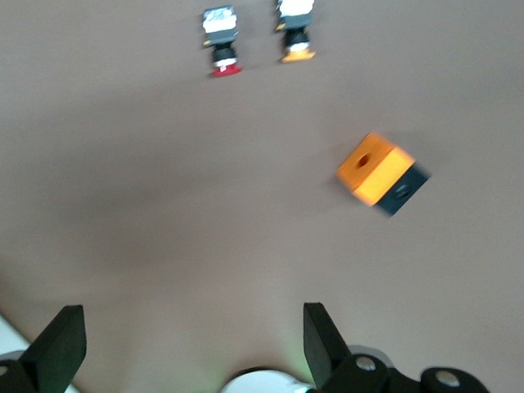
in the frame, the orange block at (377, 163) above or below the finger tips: above
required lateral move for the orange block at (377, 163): right
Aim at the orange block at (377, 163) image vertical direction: up
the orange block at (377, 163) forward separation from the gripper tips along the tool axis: 29.4 centimeters
